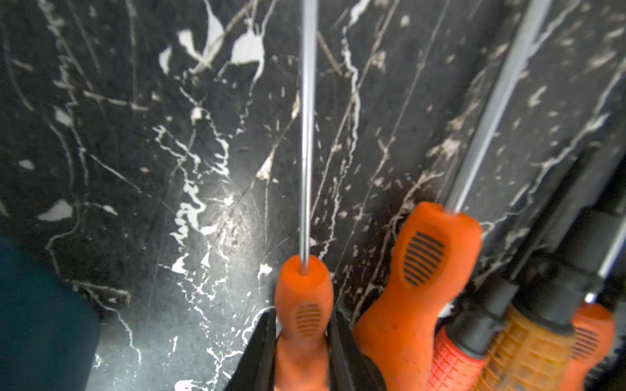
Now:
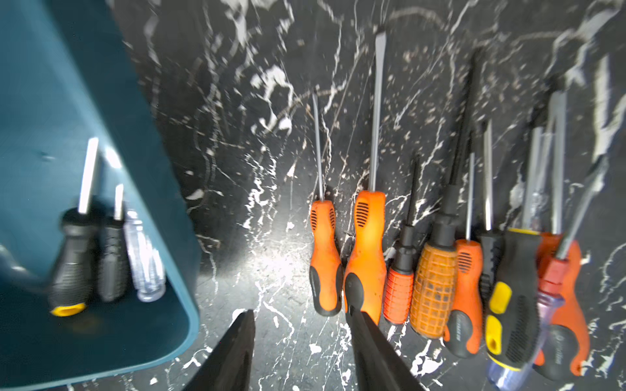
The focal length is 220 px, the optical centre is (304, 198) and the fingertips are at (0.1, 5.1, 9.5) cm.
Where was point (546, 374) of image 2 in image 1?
out of view
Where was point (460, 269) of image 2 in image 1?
[572, 355]
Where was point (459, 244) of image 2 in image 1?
[578, 314]
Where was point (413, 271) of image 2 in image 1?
[486, 353]
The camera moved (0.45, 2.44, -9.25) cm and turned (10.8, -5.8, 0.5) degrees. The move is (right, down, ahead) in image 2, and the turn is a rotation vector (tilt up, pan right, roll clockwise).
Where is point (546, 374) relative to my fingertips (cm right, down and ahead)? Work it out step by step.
In image 1: out of view, so can't triangulate
Depth by eye ≈ 15.7 cm
Right of the camera ≈ 17.4 cm
Down from the camera ≈ 11.8 cm
From the fingertips = (right, down, depth) − fingertips = (17.4, 11.8, 15.7) − (0.1, 5.1, 9.5) = (17.3, 6.7, 6.2) cm
If I closed now, would that point be between the fingertips? no
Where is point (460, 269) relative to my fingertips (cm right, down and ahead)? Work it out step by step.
In image 1: (572, 355)
Lens distortion: small
Corrected for the turn = (572, 355) rotated by (-10.8, 5.8, -0.5) degrees = (704, 462)
Parallax in x = 704 − 460 = 244 px
Pixels from centre = 704 − 304 = 400 px
Depth = (focal length × move right − pixels from centre × move ahead) / parallax = (220 × 0.45 − 400 × (-9.25)) / 244 = (99 − (-3700)) / 244 = 3799 / 244 = 15.6 cm
Right of the camera ≈ 11.1 cm
Down from the camera ≈ 4.8 cm
From the fingertips = (right, down, depth) − fingertips = (11.1, 4.8, 15.6) − (0.1, 5.1, 9.5) = (11.0, -0.3, 6.1) cm
If I closed now, would that point be between the fingertips? no
